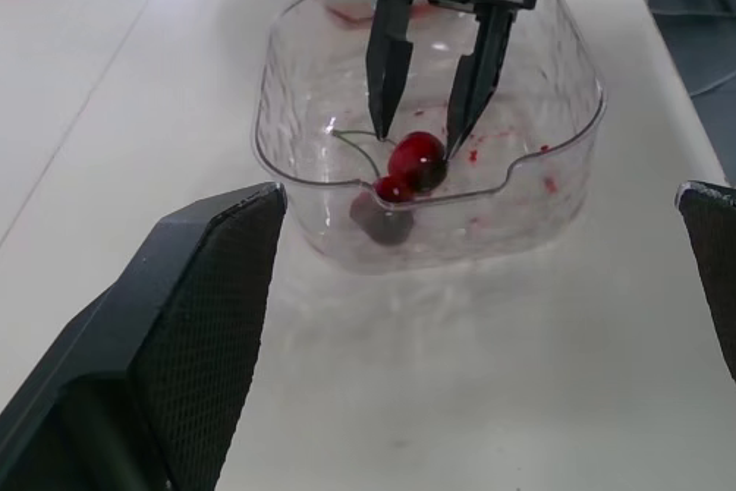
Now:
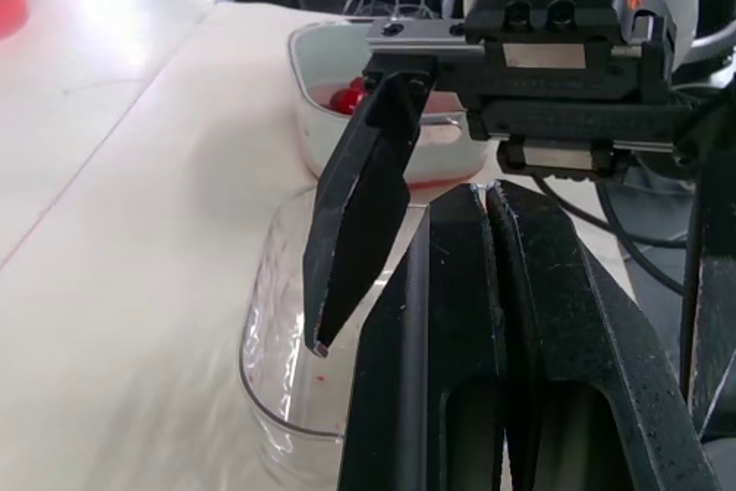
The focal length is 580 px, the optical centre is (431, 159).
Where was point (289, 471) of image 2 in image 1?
[331, 245]
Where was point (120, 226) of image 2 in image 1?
[160, 84]
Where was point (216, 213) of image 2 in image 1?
[243, 58]
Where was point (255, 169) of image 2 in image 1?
[276, 15]
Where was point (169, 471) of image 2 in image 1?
hidden
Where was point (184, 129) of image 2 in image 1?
out of view
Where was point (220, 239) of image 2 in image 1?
[250, 78]
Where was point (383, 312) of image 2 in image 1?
on the gripper
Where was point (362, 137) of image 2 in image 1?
moved
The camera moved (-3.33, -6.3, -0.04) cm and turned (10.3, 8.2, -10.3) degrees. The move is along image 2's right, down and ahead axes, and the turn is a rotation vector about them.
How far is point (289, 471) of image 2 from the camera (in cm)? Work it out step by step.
In image 1: (331, 245)
Lens distortion: small
Without the rotation = (331, 245) rotated by (-10.3, -8.2, 10.3) degrees = (212, 332)
Shift in y = 332 - 471 = -139 px
Pixels from centre = 332 - 159 = 173 px
Depth = (focal length * move down - pixels from centre * move ahead) / shift = (580 * (-6.3) - 173 * (-0.04)) / (-139) = (-3654 - (-6.92)) / (-139) = -3647.08 / (-139) = 26.2 cm
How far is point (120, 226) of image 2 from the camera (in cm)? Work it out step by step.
In image 1: (160, 84)
Lens distortion: small
Without the rotation = (160, 84) rotated by (-10.3, -8.2, 10.3) degrees = (66, 128)
Shift in y = 128 - 226 = -98 px
Pixels from centre = 128 - 159 = -31 px
Depth = (focal length * move down - pixels from centre * move ahead) / shift = (580 * (-6.3) - (-31) * (-0.04)) / (-98) = (-3654 - 1.24) / (-98) = -3655.24 / (-98) = 37.3 cm
